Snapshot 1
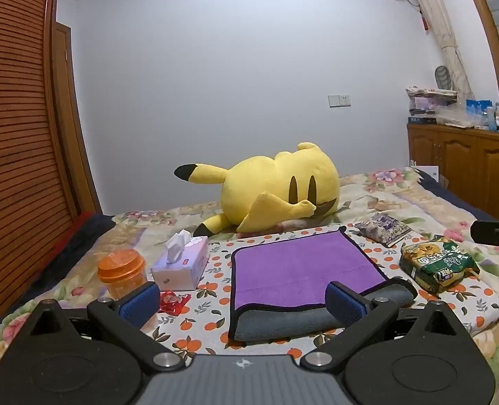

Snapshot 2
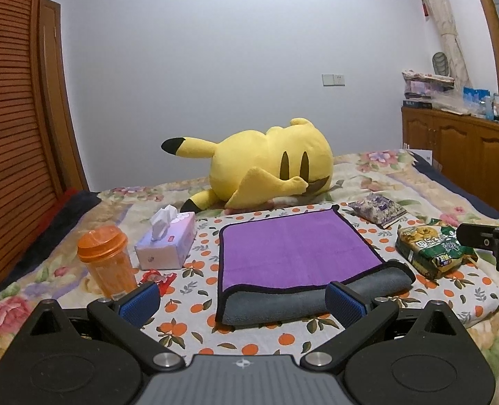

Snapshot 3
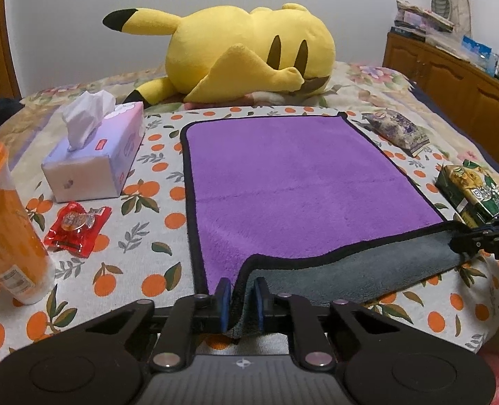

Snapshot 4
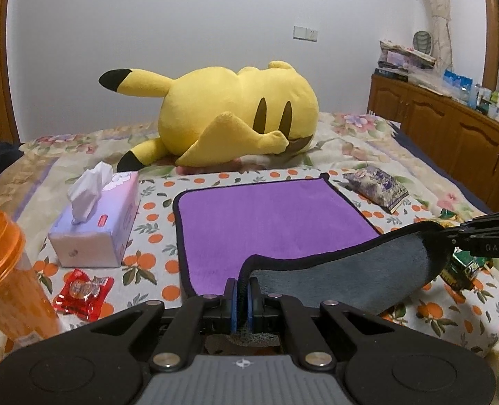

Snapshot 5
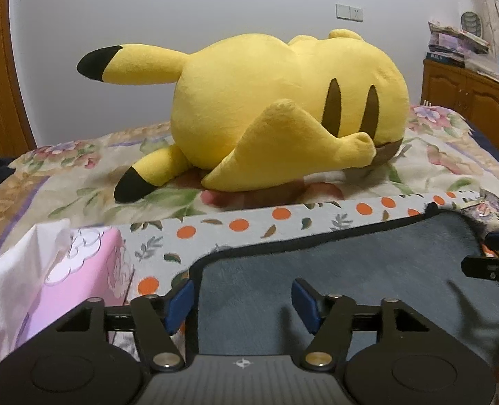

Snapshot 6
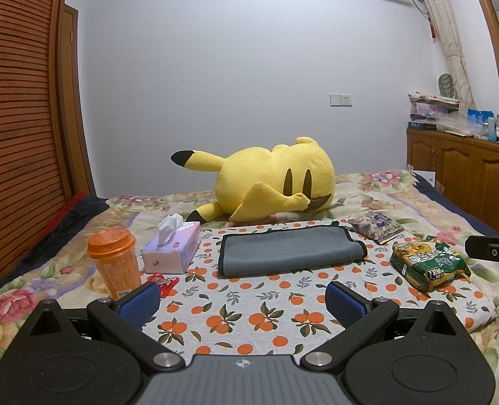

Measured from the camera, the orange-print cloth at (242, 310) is 0.384 m away.
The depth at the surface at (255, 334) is 0.327 m.
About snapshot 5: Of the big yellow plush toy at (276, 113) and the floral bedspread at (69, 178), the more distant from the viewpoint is the floral bedspread.
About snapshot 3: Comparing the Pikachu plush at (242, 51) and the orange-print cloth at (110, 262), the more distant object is the Pikachu plush.
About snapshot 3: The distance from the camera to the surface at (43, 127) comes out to 0.425 m.
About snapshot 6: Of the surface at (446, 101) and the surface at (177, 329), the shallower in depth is the surface at (177, 329).
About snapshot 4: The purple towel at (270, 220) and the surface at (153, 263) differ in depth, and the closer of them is the surface at (153, 263).
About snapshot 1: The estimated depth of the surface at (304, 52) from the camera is 1.644 m.
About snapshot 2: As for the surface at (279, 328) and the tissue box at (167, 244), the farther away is the tissue box at (167, 244).
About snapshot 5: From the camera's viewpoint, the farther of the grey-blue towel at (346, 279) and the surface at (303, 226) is the surface at (303, 226).
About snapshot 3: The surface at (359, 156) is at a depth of 0.344 m.
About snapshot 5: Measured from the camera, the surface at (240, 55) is 0.304 m away.
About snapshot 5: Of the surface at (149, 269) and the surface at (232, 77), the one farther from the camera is the surface at (232, 77).
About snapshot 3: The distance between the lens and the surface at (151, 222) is 0.234 m.
